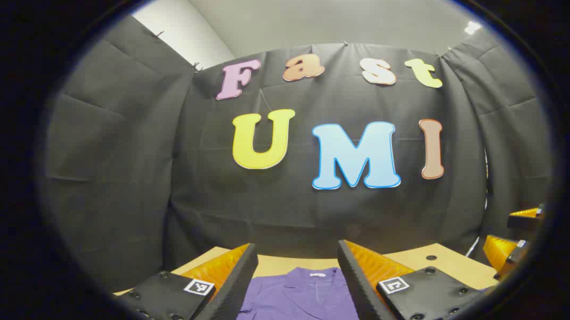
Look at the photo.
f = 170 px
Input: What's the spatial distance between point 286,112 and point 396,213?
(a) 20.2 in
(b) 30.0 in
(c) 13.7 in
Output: b
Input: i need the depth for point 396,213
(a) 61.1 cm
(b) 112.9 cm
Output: a
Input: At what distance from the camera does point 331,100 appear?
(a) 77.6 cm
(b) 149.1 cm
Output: a
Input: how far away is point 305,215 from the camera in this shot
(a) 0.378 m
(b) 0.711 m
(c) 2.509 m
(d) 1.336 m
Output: b
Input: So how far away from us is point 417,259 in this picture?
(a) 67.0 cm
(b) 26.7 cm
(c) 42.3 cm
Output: c
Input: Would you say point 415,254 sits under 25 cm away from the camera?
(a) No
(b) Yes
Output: a
